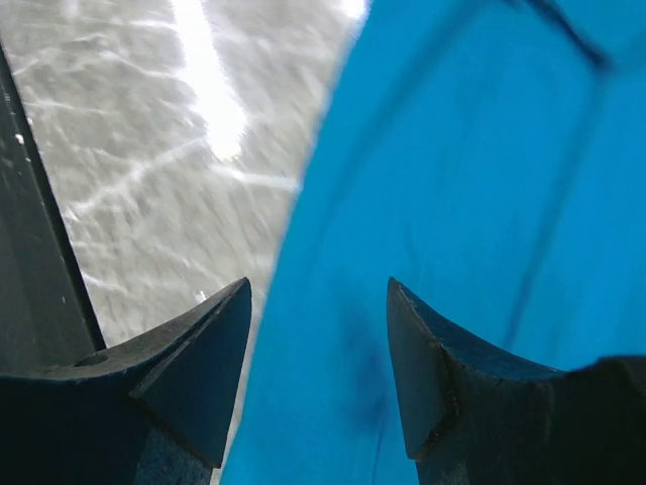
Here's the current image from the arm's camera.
The camera depth at the spot at (628, 333) is 248 mm.
The range from the camera to the spot at (241, 286) is 137 mm.
As the crow flies, the spot at (496, 409) to the spot at (628, 333) is 262 mm.
Ranking the spot at (54, 334) and the spot at (461, 384) by depth, the farther comes out as the spot at (54, 334).
